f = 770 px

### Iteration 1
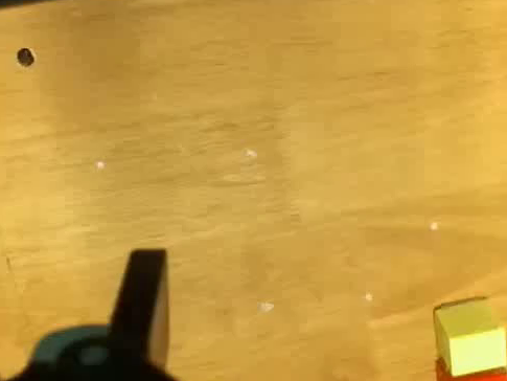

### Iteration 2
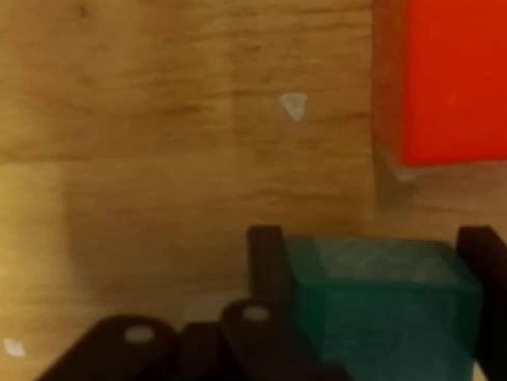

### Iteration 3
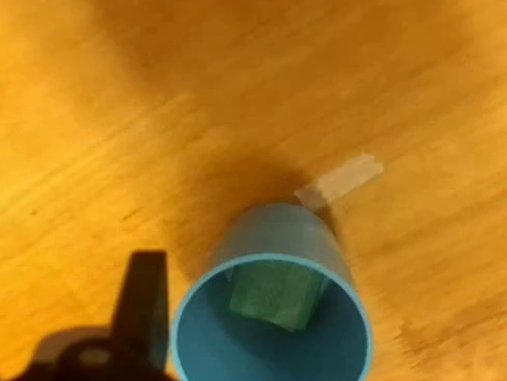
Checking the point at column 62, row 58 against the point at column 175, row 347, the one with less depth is the point at column 175, row 347.
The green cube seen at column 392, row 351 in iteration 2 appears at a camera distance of 15.0 cm.
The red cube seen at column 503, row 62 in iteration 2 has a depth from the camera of 14.7 cm.
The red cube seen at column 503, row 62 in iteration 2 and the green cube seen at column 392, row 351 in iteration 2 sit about 5.9 cm from each other.
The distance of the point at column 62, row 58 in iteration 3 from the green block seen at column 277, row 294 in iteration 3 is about 14.2 cm.
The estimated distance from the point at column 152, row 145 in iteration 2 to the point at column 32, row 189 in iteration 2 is 3.1 cm.
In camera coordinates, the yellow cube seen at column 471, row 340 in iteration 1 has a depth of 46.7 cm.
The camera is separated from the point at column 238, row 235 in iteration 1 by 44.9 cm.
